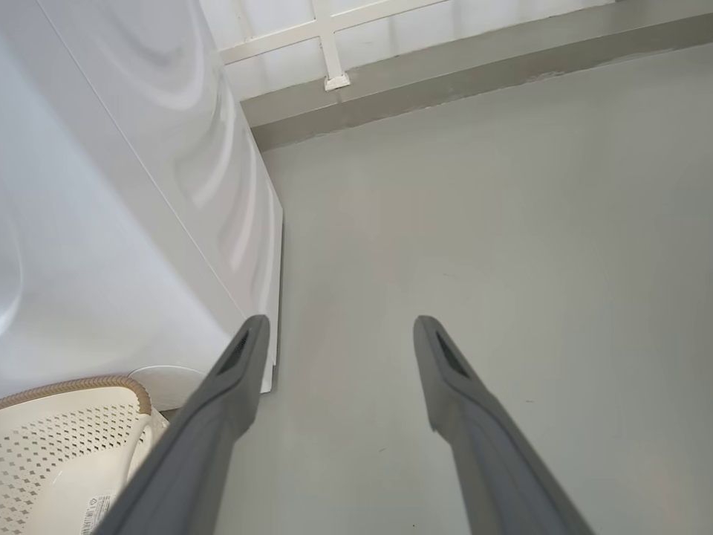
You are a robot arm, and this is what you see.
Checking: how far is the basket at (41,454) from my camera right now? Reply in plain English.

Its depth is about 431 mm.

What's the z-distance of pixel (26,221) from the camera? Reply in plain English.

Close to 241 mm.

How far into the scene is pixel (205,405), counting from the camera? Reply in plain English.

Roughly 71 mm.

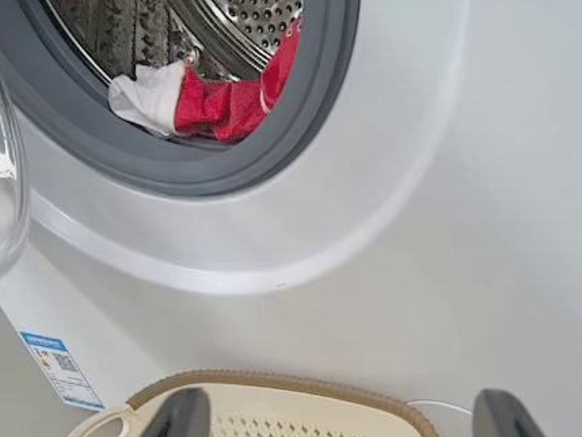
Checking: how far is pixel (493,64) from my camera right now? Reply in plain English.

Its depth is about 328 mm.

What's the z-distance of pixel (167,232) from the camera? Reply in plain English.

Close to 527 mm.

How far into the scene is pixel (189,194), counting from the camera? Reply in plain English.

Roughly 497 mm.

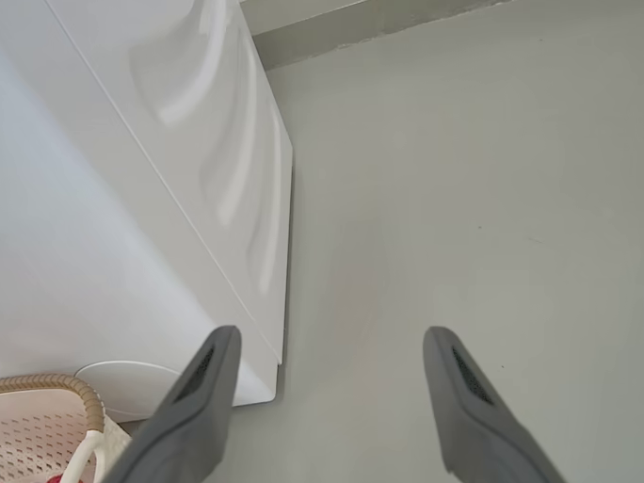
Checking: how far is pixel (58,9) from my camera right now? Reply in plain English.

Its depth is about 217 mm.

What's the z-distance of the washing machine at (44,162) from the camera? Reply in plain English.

Close to 218 mm.

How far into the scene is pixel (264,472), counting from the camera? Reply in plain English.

Roughly 384 mm.

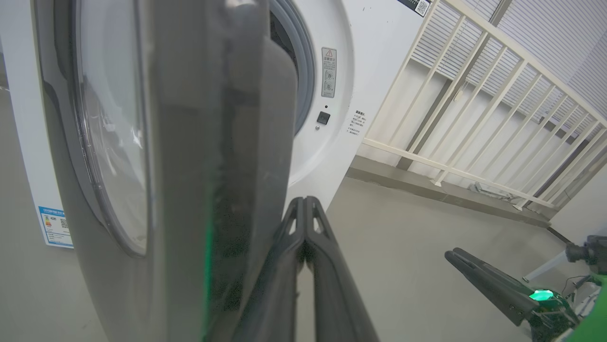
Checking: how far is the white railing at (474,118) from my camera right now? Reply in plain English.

Its depth is about 1414 mm.

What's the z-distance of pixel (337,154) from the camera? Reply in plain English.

Close to 460 mm.

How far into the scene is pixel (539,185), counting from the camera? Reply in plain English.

Roughly 1744 mm.

